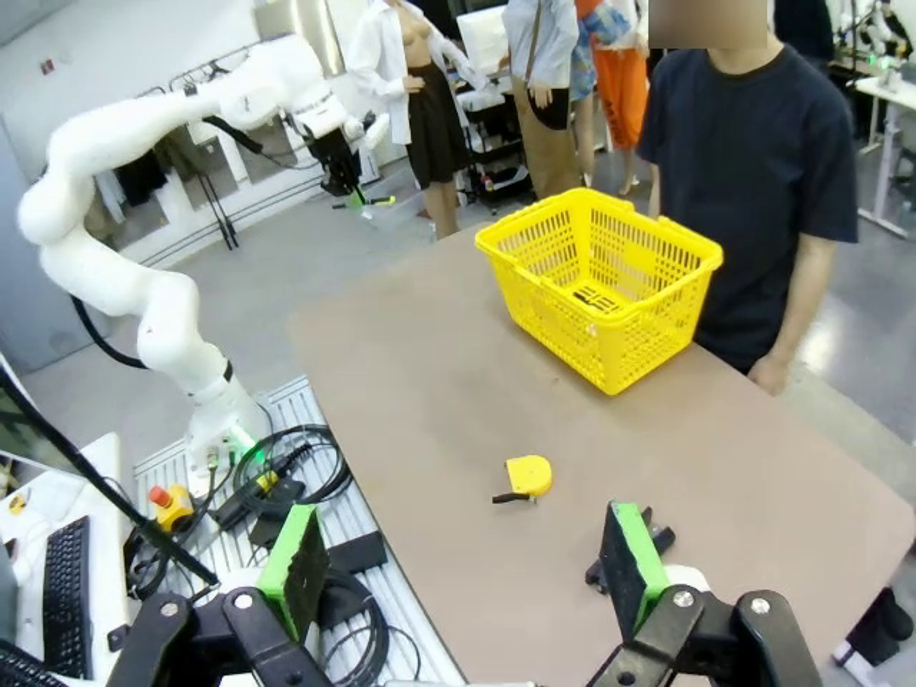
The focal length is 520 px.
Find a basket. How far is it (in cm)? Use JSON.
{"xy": [601, 286], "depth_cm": 104.7}
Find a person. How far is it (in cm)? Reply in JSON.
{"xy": [752, 172], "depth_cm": 68.2}
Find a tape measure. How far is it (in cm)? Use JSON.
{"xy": [528, 474], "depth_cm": 71.9}
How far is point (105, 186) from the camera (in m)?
3.390
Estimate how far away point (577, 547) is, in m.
0.628
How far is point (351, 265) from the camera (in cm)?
332.2
